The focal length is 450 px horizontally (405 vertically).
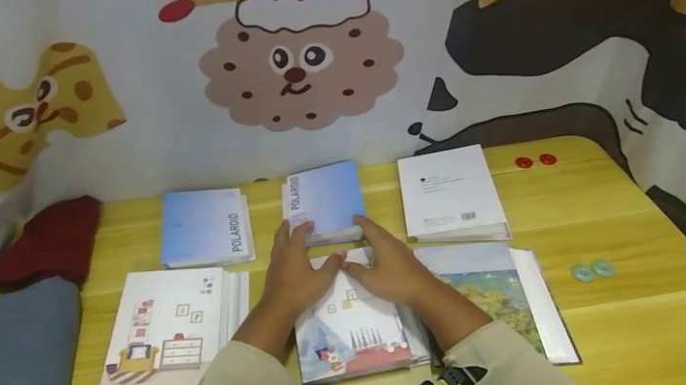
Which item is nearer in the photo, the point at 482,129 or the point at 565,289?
the point at 565,289

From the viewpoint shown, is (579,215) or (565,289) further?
(579,215)

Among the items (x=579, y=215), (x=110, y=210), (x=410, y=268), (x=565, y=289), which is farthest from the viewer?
(x=110, y=210)

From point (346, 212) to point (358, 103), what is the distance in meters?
0.180

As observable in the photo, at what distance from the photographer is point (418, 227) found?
67.7 cm

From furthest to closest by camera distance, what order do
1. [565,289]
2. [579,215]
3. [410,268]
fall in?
[579,215]
[565,289]
[410,268]

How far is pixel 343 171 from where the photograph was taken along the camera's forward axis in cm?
73.5

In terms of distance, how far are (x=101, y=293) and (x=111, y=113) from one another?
0.276m

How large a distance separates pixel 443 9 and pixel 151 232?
56.8 cm

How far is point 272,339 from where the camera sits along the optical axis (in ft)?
1.673

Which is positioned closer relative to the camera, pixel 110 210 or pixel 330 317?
pixel 330 317

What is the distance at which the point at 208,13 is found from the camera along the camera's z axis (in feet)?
1.666

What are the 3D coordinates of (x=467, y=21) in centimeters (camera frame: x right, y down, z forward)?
(16.4, -24.8, 59.4)

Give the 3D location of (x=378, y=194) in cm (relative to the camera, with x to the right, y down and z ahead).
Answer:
(5.8, 0.3, 74.4)

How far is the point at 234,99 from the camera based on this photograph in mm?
618

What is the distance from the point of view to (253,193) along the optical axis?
2.532 ft

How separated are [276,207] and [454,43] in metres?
0.384

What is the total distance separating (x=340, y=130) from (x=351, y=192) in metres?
0.113

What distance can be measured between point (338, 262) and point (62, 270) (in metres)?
0.391

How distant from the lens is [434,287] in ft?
1.719

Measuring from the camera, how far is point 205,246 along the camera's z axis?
64.5cm

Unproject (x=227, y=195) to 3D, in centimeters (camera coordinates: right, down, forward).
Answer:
(-18.9, 0.5, 73.6)

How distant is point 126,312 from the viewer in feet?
1.859
